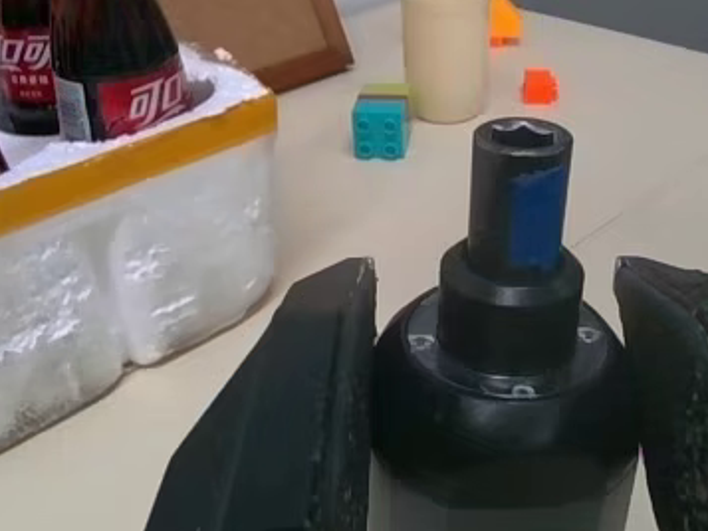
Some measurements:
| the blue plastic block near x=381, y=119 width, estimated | 3.4 cm. |
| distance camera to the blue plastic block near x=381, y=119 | 48.2 cm. |
